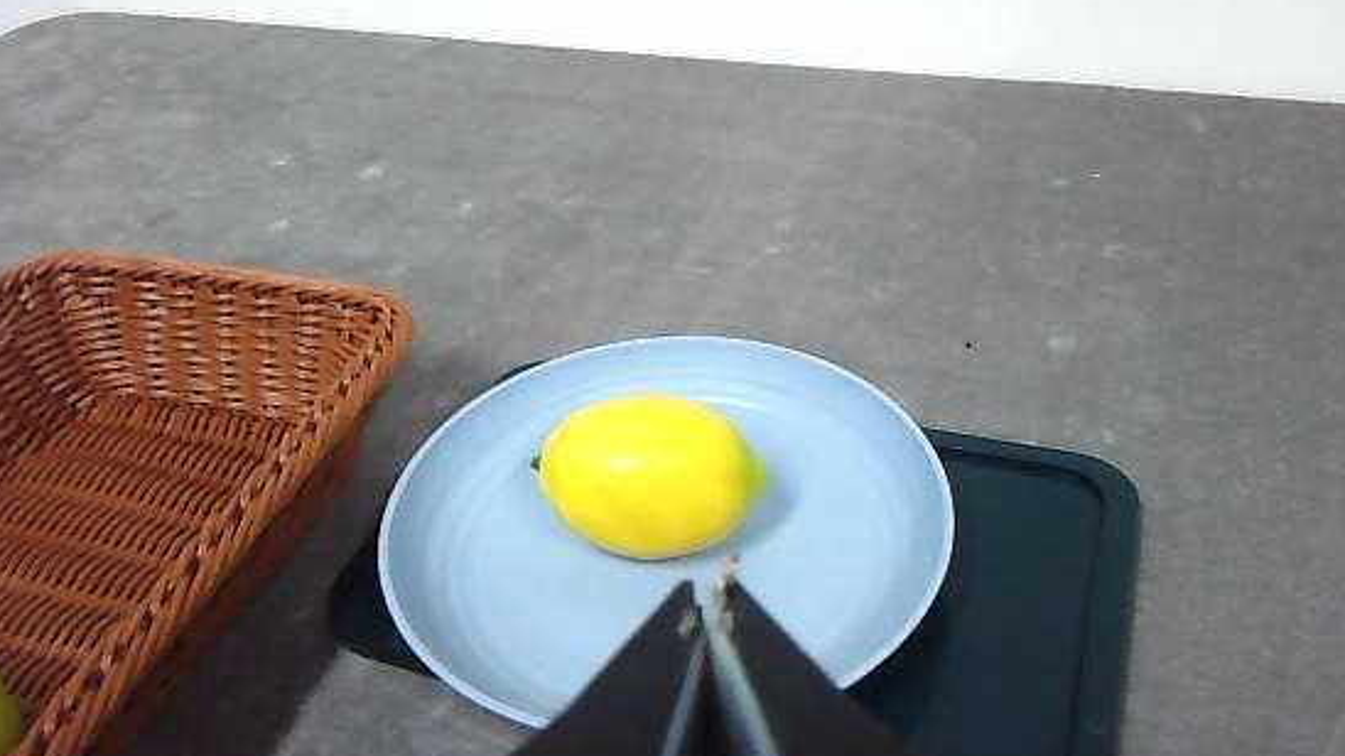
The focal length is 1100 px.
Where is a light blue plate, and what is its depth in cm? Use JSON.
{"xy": [504, 602], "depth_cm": 38.0}
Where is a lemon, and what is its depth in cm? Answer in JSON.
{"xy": [651, 474], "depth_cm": 36.2}
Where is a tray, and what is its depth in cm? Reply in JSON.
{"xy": [1000, 693], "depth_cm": 34.8}
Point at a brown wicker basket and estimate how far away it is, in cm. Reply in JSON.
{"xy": [133, 425], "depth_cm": 46.5}
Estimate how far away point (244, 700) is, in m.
0.368
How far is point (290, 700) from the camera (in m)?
0.368
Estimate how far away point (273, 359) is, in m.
0.456
